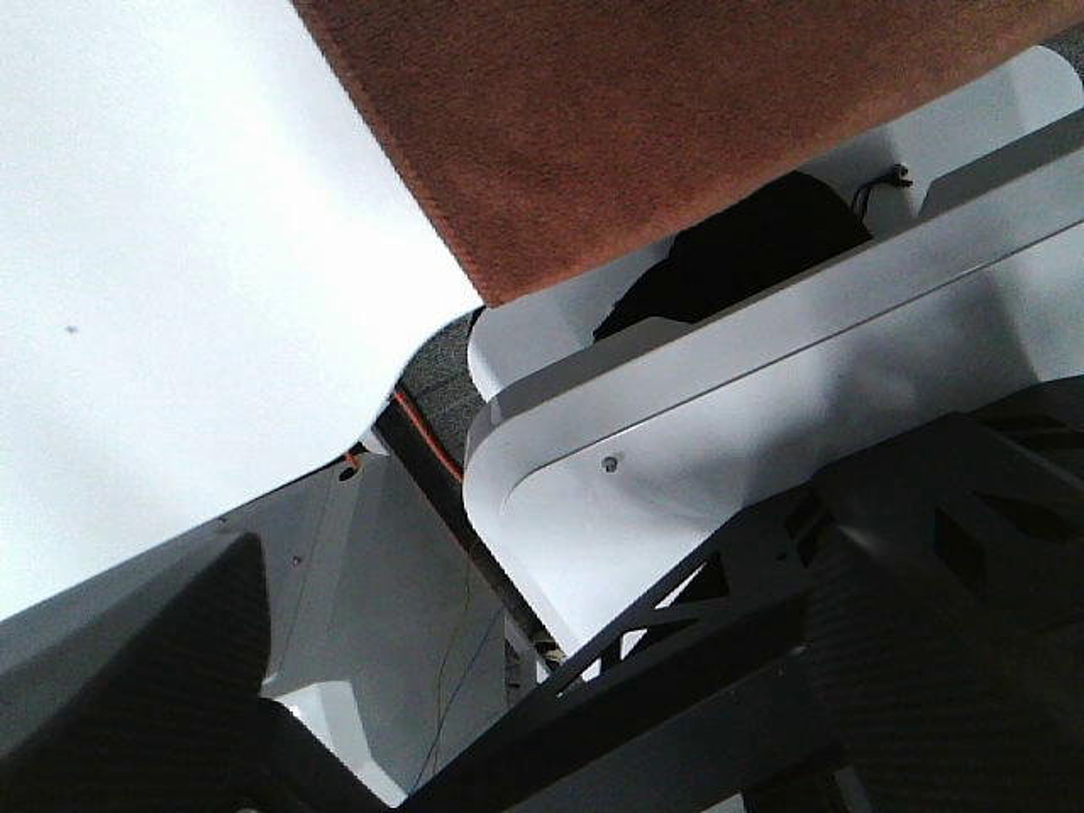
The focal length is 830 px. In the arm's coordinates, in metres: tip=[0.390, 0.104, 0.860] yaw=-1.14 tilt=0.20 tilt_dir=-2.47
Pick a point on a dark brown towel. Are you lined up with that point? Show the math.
Dark brown towel: at (563, 134)
Going straight down, the gripper lands at: (512, 244)
Error right in the picture ~ 0.012 m
Error up in the picture ~ 0.029 m
Picture right, in the arm's axes = (cos(yaw), sin(yaw)) = (cos(-1.14), sin(-1.14)) = (0.418, -0.909)
Picture up, in the arm's axes = (-sin(yaw), cos(yaw)) = (0.909, 0.418)
Move = error right * picture right + error up * picture up = 0.012 * (0.418, -0.909) + 0.029 * (0.909, 0.418) = (0.031, 0.001) m
New position = tip + move = (0.390, 0.104) + (0.031, 0.001) = (0.421, 0.105) m
Length of the move = sqrt(0.031**2 + 0.001**2) = 0.031 m
Lined up (within 0.02 m)? 0.031 >= 0.02, so no
